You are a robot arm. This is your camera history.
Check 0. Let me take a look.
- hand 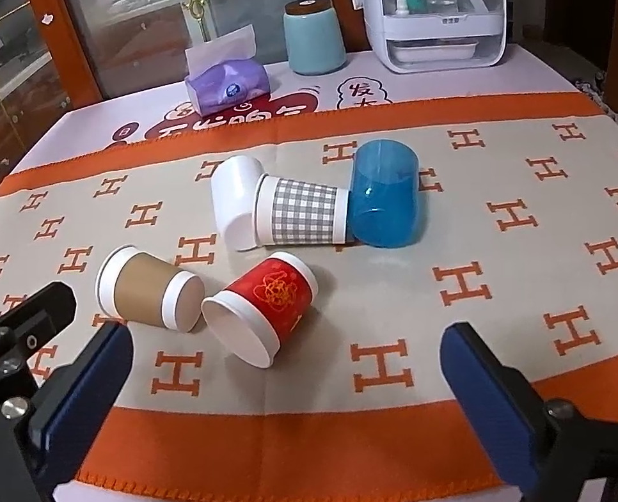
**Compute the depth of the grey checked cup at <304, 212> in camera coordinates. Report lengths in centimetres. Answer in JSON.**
{"answer_cm": 35.5}

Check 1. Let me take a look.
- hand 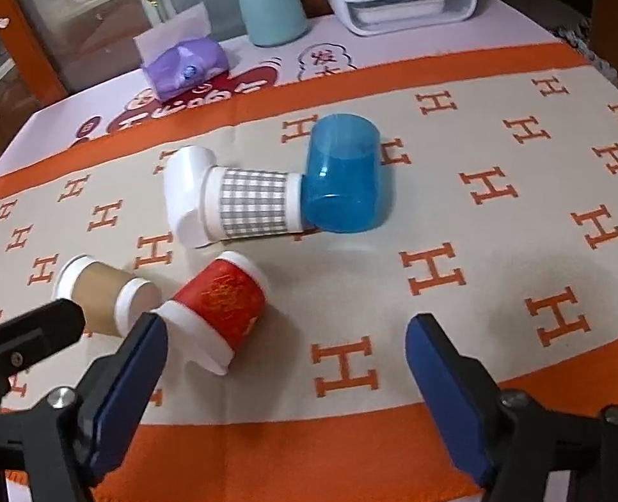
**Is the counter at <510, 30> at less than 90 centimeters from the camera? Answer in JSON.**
{"answer": true}

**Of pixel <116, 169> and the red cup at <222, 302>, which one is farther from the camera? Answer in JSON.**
{"answer": "pixel <116, 169>"}

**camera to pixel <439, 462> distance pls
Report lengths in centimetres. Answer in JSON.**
{"answer_cm": 22.4}

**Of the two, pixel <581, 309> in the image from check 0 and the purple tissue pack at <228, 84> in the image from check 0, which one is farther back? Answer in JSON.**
{"answer": "purple tissue pack at <228, 84> in the image from check 0"}

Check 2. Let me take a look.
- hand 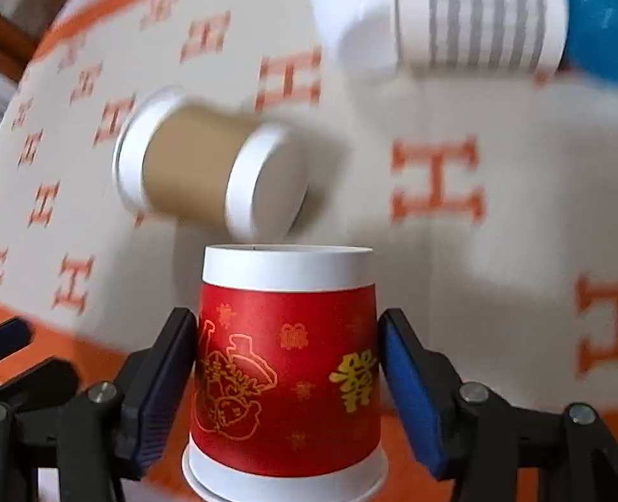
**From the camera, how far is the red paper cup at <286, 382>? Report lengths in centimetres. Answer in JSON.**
{"answer_cm": 9.4}

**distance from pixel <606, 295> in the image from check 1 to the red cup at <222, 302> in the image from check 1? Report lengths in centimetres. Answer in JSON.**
{"answer_cm": 30.9}

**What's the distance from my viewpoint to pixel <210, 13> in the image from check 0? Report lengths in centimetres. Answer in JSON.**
{"answer_cm": 71.9}

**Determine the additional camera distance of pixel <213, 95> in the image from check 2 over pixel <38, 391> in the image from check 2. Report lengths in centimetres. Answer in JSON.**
{"answer_cm": 14.7}

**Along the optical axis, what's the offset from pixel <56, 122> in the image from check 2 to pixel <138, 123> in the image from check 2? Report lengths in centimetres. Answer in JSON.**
{"answer_cm": -17.8}

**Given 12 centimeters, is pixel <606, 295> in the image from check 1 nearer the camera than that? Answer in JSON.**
{"answer": false}

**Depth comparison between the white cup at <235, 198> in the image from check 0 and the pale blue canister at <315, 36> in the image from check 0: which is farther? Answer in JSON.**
{"answer": "pale blue canister"}

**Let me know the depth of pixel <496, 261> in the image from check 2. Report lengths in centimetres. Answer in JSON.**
{"answer_cm": 16.0}

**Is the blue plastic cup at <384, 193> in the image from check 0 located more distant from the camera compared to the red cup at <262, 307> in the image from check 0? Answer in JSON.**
{"answer": true}

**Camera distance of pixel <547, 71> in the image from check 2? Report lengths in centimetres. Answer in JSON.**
{"answer_cm": 16.0}

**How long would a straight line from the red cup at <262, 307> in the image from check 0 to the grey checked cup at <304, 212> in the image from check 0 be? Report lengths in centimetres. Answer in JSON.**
{"answer_cm": 10.9}

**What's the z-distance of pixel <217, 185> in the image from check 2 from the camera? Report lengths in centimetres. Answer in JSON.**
{"answer_cm": 16.4}

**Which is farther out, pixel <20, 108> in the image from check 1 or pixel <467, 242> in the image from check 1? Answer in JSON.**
{"answer": "pixel <20, 108> in the image from check 1"}

